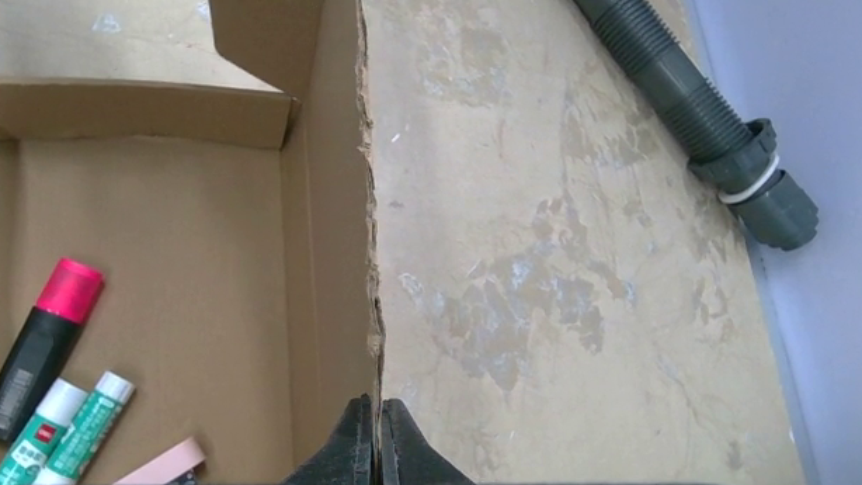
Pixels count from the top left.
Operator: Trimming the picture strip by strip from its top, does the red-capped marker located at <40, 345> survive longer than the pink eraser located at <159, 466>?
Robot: no
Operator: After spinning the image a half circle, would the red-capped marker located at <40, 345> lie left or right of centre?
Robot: right
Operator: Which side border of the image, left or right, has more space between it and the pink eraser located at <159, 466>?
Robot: right
